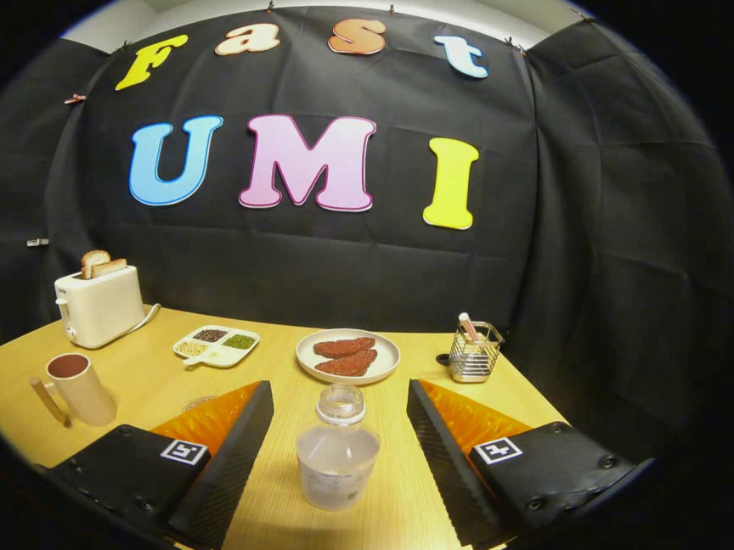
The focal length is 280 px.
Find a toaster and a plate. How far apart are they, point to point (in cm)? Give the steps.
Toaster: pixel (114, 304), depth ≈ 44.2 cm
Plate: pixel (325, 335), depth ≈ 58.9 cm
Difference in the image plane ≈ 46.3 cm
Depth difference = 58.9 − 44.2 = 14.7 cm
Distance = √(difference in the image plane² + depth difference²) = √(46.3² + 14.7²) = 48.6 cm
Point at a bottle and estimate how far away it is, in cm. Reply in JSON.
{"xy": [336, 441], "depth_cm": 14.6}
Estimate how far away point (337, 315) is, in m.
0.740
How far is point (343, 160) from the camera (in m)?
0.682
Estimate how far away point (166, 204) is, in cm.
65.4
